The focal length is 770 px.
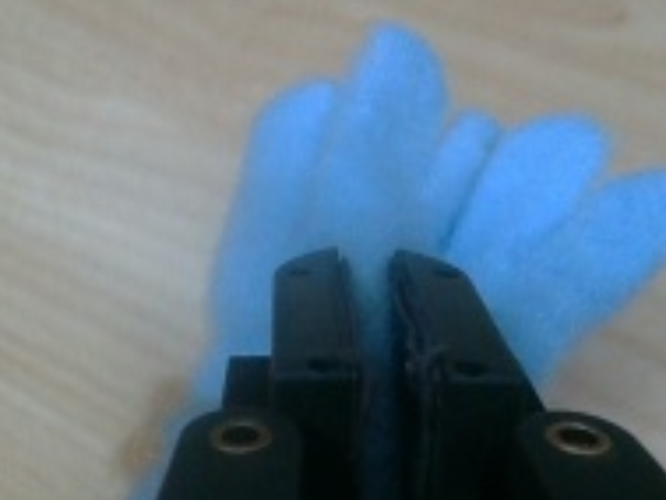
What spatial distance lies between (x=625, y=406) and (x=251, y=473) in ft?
0.38

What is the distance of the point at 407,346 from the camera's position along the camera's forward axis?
3.63 inches

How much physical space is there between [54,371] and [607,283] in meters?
0.12

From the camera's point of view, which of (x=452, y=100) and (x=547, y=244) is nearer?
(x=547, y=244)

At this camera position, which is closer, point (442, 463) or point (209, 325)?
point (442, 463)

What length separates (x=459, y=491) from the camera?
79mm

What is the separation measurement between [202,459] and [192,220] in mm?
117

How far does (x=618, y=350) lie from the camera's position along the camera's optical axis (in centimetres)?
16.6

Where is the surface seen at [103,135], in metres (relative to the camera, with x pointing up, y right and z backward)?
(0.029, -0.058, -0.192)

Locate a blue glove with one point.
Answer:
(459, 188)

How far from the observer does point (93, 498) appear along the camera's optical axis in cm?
14.6

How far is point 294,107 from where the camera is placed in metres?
0.20

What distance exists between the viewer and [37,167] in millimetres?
187

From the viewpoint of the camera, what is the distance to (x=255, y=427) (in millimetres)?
73

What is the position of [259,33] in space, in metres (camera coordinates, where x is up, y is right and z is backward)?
(0.059, -0.021, -0.212)

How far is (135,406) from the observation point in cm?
15.6

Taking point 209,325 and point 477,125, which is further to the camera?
point 477,125

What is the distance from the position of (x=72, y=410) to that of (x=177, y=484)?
0.10 meters
